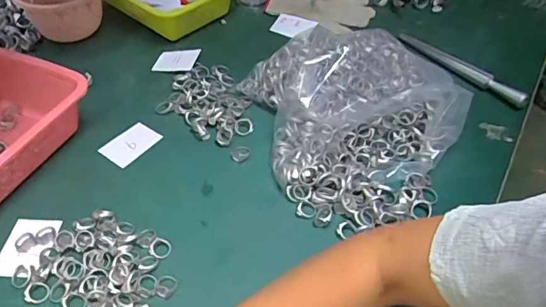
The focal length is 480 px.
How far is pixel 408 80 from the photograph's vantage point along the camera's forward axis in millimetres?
717

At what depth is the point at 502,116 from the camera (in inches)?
27.48

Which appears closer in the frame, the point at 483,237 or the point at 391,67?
the point at 483,237

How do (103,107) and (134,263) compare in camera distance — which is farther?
(103,107)

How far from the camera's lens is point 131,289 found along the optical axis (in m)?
0.50

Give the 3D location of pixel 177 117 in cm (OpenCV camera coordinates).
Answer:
(-14.1, -5.3, 69.8)

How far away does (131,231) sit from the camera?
0.55m

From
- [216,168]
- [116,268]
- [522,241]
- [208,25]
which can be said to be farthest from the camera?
[208,25]

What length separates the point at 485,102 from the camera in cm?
71.7

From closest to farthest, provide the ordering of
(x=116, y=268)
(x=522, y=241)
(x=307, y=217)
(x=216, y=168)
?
1. (x=522, y=241)
2. (x=116, y=268)
3. (x=307, y=217)
4. (x=216, y=168)

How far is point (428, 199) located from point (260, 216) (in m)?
0.21

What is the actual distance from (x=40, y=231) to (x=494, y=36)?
2.565 ft

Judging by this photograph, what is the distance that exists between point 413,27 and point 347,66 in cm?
20.3

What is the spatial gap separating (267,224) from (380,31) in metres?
0.40

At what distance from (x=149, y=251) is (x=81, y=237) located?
0.08m

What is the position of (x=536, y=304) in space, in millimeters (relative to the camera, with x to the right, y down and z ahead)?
(161, 92, 295)

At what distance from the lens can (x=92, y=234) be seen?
543 millimetres

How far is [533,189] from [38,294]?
170.9 cm

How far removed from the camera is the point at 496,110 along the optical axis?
706 millimetres

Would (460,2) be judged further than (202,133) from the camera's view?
Yes

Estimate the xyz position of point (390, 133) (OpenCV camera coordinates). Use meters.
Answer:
(0.164, -0.029, 0.668)

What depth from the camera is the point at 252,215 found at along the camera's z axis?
579 mm

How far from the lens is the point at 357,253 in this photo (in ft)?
1.35
